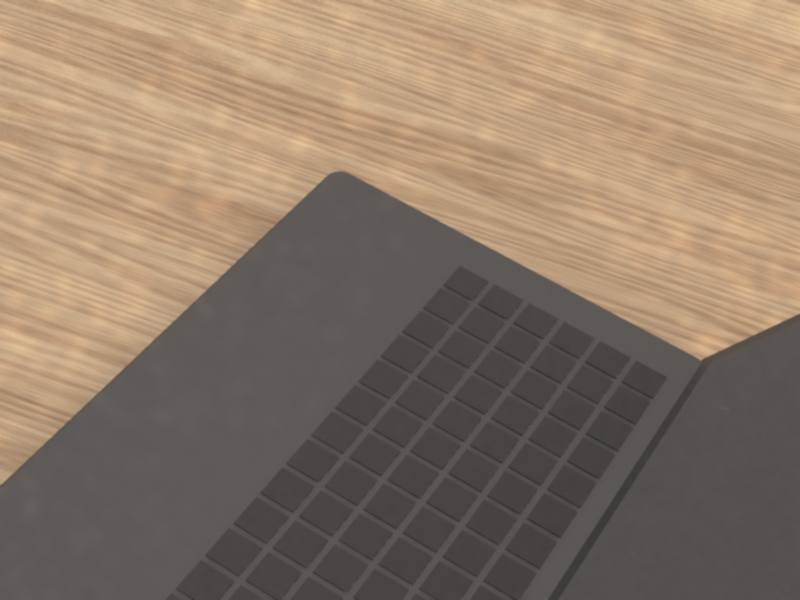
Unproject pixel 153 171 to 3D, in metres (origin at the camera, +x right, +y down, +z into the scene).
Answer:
(-0.122, -0.064, 0.773)

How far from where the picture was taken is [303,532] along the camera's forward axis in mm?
624

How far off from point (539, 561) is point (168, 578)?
0.490 ft

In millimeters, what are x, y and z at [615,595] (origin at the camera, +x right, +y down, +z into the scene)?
(80, 109, 575)

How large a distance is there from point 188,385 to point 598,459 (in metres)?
0.180

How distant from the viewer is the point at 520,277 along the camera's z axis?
0.746 m

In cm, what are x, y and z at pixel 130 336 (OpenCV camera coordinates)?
(-12.1, 1.6, 69.7)

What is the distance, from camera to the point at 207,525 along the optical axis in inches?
24.40

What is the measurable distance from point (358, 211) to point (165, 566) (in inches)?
8.87

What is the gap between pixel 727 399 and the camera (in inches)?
25.95

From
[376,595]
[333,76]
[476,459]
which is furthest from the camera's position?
[333,76]

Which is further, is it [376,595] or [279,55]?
[279,55]

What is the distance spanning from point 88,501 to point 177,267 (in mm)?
149

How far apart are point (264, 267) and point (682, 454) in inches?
8.33

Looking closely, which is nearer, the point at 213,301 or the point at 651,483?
the point at 651,483

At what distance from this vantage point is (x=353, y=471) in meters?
0.649

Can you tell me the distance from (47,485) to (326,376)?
13.1 centimetres

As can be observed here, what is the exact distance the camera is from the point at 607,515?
65.0 centimetres

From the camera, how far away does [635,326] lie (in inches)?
28.96

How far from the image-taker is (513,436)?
67.6 cm

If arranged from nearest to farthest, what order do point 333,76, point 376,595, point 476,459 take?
1. point 376,595
2. point 476,459
3. point 333,76

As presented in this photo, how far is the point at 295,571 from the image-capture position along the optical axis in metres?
0.610

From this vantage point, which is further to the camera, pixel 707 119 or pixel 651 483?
pixel 707 119
